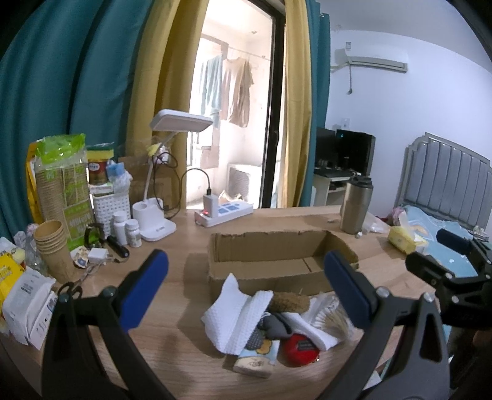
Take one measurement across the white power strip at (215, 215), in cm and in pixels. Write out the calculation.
Physical size ≈ 19.5 cm
Edge pixels: (194, 221), (253, 206)
Size in pixels = √((253 - 194)² + (221 - 206)²) = 61 px
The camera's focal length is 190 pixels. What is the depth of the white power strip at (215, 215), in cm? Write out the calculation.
Depth = focal length · physical size / size in pixels = 190 · 19.5 / 61 = 60.7 cm
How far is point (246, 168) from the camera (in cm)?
259.7
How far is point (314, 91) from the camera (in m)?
1.09
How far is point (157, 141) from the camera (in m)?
0.52
